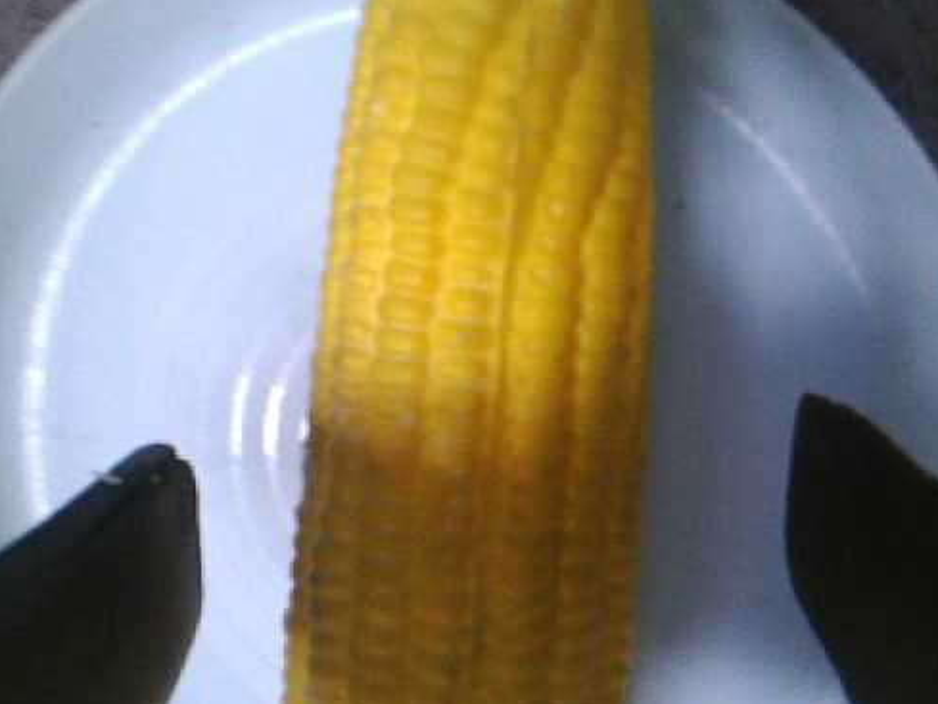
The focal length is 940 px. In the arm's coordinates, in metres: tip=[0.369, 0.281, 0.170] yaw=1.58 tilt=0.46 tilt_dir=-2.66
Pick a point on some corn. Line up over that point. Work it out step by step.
Corn: pixel (463, 597)
Spot straight below the gripper: (505, 507)
Offset right in the image ~ -0.003 m
Offset up in the image ~ -0.008 m
Image right, in the arm's axes = (cos(yaw), sin(yaw)) = (cos(1.58), sin(1.58)) = (-0.009, 1.000)
Image up, in the arm's axes = (-sin(yaw), cos(yaw)) = (-1.000, -0.009)
Move = offset right * image right + offset up * image up = -0.003 * (-0.009, 1.000) + (-0.008) * (-1.000, -0.009) = (0.008, -0.003) m
Goal = tip + move = (0.369, 0.281) + (0.008, -0.003) = (0.377, 0.278) m
Distance to move = sqrt(0.008**2 + (-0.003)**2) = 0.009 m
Lined up before the move (within 0.02 m)? 0.009 < 0.02, so yes
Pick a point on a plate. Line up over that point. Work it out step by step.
Plate: pixel (110, 290)
Spot straight below the gripper: (505, 507)
Offset right in the image ~ -0.083 m
Offset up in the image ~ 0.029 m
Image right, in the arm's axes = (cos(yaw), sin(yaw)) = (cos(1.58), sin(1.58)) = (-0.009, 1.000)
Image up, in the arm's axes = (-sin(yaw), cos(yaw)) = (-1.000, -0.009)
Move = offset right * image right + offset up * image up = -0.083 * (-0.009, 1.000) + 0.029 * (-1.000, -0.009) = (-0.028, -0.083) m
Goal = tip + move = (0.369, 0.281) + (-0.028, -0.083) = (0.341, 0.198) m
Distance to move = sqrt((-0.028)**2 + (-0.083)**2) = 0.088 m
Lined up before the move (within 0.02 m)? 0.088 >= 0.02, so no
